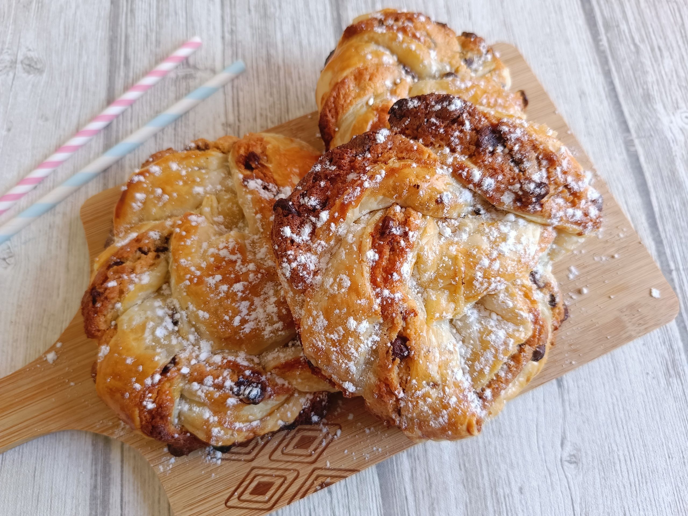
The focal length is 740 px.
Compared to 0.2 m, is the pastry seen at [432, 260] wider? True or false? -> False.
